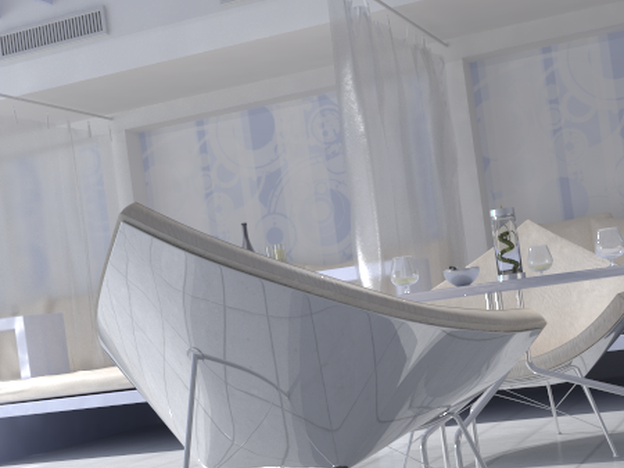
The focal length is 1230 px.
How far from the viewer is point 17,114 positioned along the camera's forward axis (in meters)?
7.49

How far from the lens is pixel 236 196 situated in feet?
25.6

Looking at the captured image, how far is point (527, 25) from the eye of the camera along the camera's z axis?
23.0ft

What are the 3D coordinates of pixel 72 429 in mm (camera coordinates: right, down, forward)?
(-1343, 1096, 6786)

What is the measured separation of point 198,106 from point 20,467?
2.82m

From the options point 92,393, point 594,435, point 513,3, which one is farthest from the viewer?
point 513,3

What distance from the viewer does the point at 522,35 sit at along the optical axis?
276 inches

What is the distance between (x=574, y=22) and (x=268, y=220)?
217 cm

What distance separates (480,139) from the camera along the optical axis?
7.28 metres

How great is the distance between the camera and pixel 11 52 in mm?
6979

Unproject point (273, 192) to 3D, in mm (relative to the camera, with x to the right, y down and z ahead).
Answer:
(-241, -257, 7719)

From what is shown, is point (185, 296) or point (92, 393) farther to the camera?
point (92, 393)

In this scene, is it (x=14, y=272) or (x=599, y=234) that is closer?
(x=599, y=234)

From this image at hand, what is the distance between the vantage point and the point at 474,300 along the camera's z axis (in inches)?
168

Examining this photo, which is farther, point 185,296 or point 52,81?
point 52,81

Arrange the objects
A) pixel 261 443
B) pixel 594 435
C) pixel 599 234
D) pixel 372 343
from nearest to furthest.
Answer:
pixel 372 343 → pixel 261 443 → pixel 599 234 → pixel 594 435

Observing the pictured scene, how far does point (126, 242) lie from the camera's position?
225 cm

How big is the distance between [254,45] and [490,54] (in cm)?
144

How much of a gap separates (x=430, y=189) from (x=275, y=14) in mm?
1215

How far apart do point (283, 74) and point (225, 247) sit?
17.5 feet

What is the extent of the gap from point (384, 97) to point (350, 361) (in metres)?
3.47

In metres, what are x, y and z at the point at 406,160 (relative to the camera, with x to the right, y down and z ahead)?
(0.45, -0.34, 5.89)

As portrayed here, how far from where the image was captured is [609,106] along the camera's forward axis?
7.03 meters
